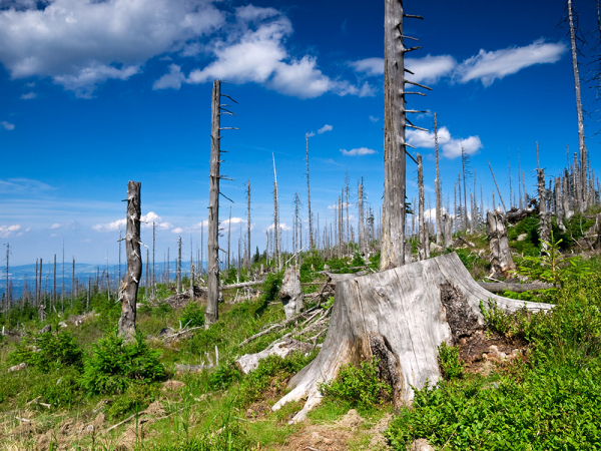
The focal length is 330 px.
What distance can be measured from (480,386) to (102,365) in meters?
7.17

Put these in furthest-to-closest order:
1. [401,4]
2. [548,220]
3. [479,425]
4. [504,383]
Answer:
[548,220], [401,4], [504,383], [479,425]

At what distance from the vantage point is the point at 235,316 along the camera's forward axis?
13.0m

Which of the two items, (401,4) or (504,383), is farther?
(401,4)

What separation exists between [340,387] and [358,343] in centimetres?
63

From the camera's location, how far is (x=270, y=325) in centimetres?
980

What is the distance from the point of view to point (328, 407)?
13.9ft

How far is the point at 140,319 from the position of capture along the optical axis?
56.5ft

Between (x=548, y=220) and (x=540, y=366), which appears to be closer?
(x=540, y=366)

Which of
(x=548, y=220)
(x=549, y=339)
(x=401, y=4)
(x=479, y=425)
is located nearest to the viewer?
(x=479, y=425)

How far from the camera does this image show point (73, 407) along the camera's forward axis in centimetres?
673

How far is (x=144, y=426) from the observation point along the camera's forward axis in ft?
17.1

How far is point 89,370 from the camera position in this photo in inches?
275

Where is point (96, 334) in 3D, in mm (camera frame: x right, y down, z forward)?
(-9728, 5187, 15648)

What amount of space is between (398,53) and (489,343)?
5.09m

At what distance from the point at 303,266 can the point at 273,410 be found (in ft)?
75.0

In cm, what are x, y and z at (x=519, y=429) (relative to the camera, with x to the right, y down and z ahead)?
(181, 169, 272)

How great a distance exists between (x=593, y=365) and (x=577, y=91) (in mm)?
24079

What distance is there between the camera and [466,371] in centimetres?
436

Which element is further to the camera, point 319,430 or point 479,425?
point 319,430

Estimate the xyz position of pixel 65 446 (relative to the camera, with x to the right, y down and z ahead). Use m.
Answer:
(-3.48, 3.27, 4.85)

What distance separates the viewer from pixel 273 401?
5090mm

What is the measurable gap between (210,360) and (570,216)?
87.0ft
